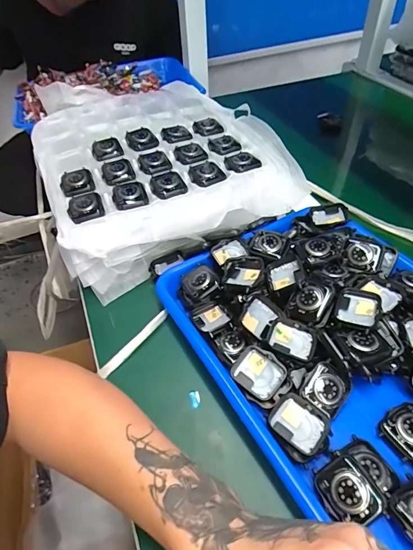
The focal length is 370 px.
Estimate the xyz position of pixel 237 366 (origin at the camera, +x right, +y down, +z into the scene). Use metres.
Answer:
(0.028, 0.082, 0.331)

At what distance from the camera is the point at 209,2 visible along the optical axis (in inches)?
42.36

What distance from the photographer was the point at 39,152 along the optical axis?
1.711 ft

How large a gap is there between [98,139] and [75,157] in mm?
49

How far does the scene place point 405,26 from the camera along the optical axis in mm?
755

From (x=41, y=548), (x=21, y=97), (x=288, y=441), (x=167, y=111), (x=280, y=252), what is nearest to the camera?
(x=288, y=441)

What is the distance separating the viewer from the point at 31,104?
0.693 meters

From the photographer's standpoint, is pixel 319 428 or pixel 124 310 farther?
pixel 124 310

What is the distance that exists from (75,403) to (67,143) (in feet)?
1.283

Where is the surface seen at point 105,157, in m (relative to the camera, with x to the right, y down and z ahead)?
(-0.133, -0.154, 0.483)

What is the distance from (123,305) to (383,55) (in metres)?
0.825

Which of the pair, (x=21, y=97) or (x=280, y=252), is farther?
(x=21, y=97)

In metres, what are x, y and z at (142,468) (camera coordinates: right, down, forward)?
(-0.040, 0.120, 0.228)

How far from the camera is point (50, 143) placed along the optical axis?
0.540 m

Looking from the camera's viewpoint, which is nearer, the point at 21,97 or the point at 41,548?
the point at 21,97

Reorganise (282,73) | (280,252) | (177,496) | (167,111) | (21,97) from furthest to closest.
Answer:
(282,73) > (21,97) > (167,111) > (280,252) > (177,496)

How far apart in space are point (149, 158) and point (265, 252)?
20.1 cm

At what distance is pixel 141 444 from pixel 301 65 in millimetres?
1485

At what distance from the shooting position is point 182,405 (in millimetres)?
340

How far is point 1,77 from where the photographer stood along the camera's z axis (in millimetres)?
1106

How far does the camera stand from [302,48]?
4.288 ft

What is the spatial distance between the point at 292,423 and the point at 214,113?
44.8 cm

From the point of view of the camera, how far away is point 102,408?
275mm
